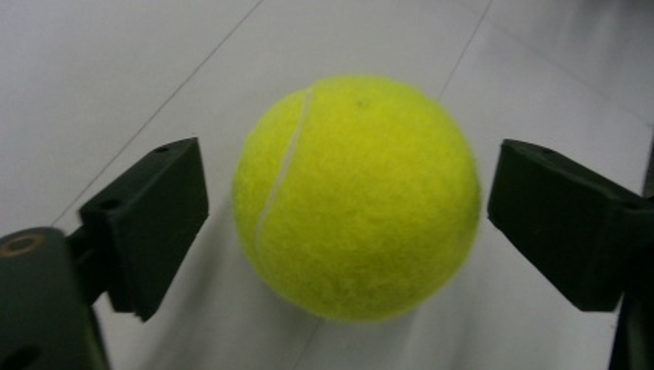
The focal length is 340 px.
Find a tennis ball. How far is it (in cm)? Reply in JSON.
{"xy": [355, 187], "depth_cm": 6.7}
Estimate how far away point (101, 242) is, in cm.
6.3
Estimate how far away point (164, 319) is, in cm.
10.7
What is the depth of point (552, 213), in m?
0.076
